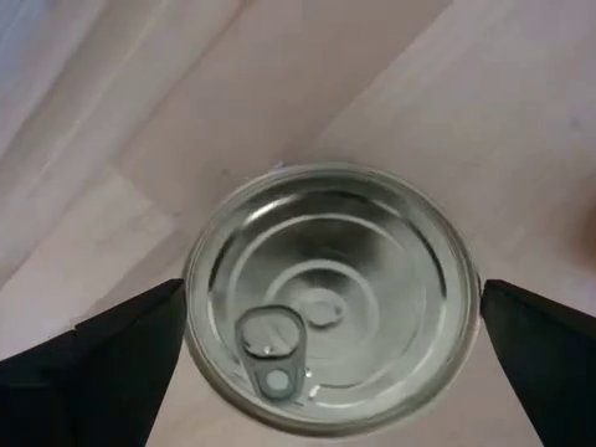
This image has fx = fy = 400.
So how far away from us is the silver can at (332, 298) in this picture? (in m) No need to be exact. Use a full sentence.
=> The silver can at (332, 298) is at a depth of 0.14 metres.
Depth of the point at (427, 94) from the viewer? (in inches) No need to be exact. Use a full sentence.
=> The camera sees the point at (427, 94) at a depth of 5 inches.
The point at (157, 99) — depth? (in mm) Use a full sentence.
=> The point at (157, 99) has a depth from the camera of 136 millimetres.
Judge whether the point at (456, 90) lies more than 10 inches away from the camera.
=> Nope
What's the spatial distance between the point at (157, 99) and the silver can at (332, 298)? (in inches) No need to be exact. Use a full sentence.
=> A string stretched from the point at (157, 99) to the silver can at (332, 298) would measure 4 inches.
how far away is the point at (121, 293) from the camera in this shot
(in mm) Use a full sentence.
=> The point at (121, 293) is at a depth of 154 millimetres.
